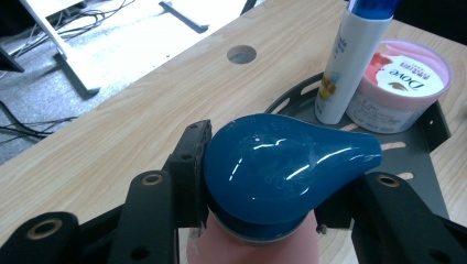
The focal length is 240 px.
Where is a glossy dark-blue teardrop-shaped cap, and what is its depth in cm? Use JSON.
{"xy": [281, 161], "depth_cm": 7.4}
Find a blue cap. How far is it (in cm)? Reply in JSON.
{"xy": [368, 11], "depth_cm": 19.0}
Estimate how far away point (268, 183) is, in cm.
7.2
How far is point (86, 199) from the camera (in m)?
0.28
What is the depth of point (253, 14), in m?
0.47
